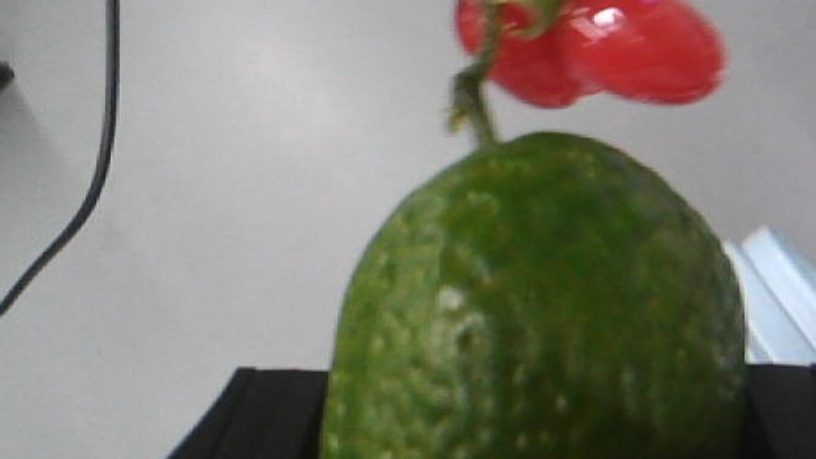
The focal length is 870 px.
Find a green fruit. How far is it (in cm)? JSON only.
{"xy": [529, 429], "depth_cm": 9.0}
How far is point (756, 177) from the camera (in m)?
1.163
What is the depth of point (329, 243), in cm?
132.9
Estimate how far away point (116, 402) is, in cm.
134.5
